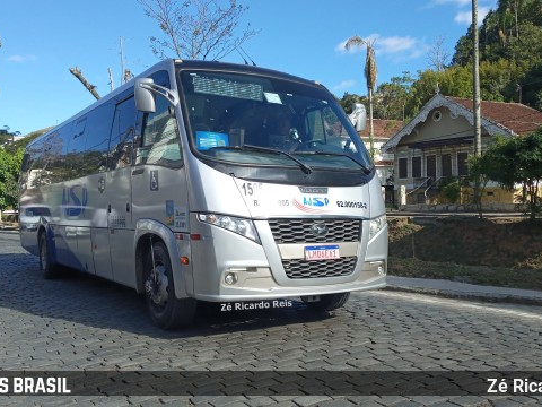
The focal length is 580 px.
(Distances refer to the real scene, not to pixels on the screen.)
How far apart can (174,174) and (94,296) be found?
14.2ft

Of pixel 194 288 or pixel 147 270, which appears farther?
pixel 147 270

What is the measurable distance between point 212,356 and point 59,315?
336 cm

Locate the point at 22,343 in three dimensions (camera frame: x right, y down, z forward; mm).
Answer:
(-2833, 1586, 6537)

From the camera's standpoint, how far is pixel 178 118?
6303mm

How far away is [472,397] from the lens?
14.5 feet

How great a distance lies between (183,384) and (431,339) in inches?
110

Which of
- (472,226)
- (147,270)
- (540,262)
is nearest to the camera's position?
(147,270)

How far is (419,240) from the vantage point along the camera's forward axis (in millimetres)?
17567

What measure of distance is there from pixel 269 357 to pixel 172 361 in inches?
36.9

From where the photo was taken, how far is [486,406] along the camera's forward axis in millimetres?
4239

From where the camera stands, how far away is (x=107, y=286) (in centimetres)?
1082

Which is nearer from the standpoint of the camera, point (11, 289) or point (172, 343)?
point (172, 343)

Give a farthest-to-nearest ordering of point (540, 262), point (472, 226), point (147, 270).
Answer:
point (472, 226), point (540, 262), point (147, 270)

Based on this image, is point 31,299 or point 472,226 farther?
point 472,226

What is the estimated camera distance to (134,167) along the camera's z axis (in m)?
7.39

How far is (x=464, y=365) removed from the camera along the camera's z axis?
5.20 metres

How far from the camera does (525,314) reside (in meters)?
7.84

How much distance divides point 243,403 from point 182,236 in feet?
7.09

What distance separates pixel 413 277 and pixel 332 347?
6.65 m

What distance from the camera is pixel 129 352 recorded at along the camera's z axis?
234 inches

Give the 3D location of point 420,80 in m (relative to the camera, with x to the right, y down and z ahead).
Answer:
(14.48, -11.87, 56.33)

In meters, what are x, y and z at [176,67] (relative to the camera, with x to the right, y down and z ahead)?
(-1.09, -1.57, 6.68)
